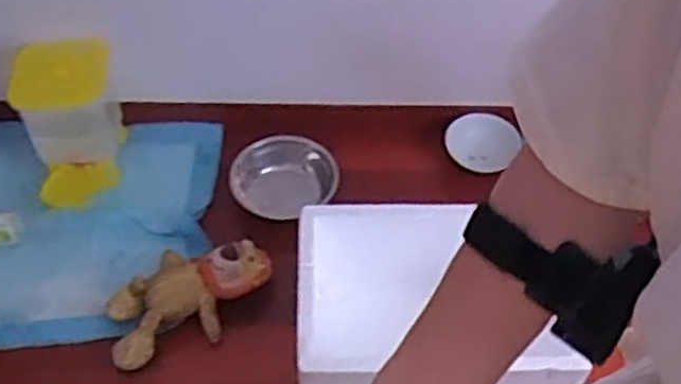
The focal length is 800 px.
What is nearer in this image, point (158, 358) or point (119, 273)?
point (158, 358)

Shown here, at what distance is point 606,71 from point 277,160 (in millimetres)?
1381

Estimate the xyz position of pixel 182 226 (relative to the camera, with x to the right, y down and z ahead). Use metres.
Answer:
(-0.321, 0.070, 1.627)

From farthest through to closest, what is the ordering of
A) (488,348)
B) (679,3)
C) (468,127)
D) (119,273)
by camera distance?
(468,127), (119,273), (488,348), (679,3)

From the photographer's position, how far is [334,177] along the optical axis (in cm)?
168.3

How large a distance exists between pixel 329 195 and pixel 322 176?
0.042m

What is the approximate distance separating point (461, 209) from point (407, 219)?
95mm

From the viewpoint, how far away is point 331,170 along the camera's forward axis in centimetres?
168.5

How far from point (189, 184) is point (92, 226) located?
0.211m

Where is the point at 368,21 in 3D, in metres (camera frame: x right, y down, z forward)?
(0.051, -0.310, 1.455)

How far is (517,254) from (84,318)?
4.097ft

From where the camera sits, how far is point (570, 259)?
40.9cm

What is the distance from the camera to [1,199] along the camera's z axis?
5.344 feet

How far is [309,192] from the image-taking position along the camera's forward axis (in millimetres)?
1666

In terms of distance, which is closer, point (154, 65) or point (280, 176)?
point (154, 65)

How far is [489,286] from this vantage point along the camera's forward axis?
16.49 inches

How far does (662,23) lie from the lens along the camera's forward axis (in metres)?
0.315

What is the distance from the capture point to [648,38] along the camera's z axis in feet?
1.060

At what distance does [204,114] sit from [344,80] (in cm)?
36.4

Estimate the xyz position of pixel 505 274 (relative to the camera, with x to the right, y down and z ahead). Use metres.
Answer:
(0.086, 0.043, 0.414)

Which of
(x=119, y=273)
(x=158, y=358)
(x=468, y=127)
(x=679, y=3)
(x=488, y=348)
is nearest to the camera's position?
(x=679, y=3)

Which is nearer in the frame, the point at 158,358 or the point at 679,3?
the point at 679,3

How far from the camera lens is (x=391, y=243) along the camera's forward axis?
4.451ft
